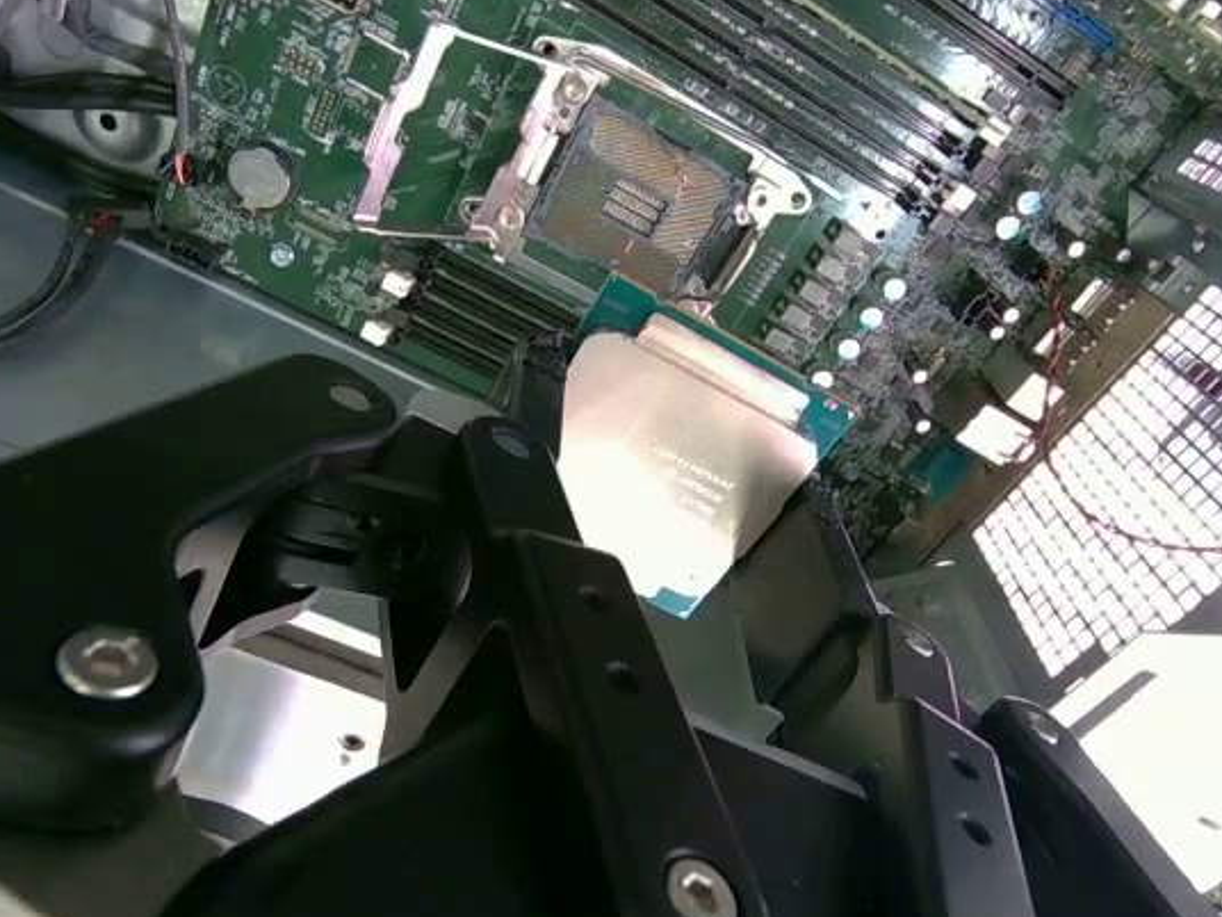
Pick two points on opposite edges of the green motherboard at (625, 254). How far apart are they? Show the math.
Actual size ≈ 32.4 cm
Edges: (188, 254), (1122, 254)
Size in pixels = 1122 − 188 = 934 px
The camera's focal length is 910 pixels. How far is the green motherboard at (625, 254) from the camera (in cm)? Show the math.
Depth = focal length × actual size ÷ size in pixels = 910 × 32.4 ÷ 934 = 31.6 cm
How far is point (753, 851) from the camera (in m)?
0.080
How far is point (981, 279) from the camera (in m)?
0.314
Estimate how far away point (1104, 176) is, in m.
0.297
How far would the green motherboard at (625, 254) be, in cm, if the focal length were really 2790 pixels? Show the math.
Depth = focal length × actual size ÷ size in pixels = 2790 × 32.4 ÷ 934 = 96.8 cm
